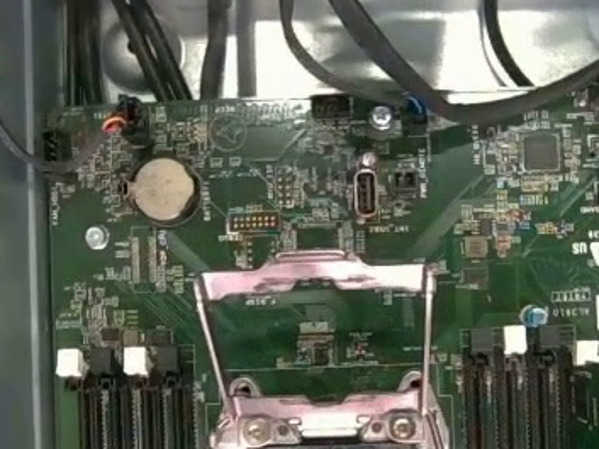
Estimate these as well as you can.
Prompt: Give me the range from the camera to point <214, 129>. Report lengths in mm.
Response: approx. 232 millimeters

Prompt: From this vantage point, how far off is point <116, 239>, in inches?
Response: approx. 9.1 inches

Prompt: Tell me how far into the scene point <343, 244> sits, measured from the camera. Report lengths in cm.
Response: approx. 22.2 centimeters

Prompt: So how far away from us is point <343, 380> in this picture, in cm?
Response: approx. 21.7 centimeters

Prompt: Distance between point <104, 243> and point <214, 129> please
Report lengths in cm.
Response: approx. 5.2 centimeters

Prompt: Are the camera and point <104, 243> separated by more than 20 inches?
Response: nope

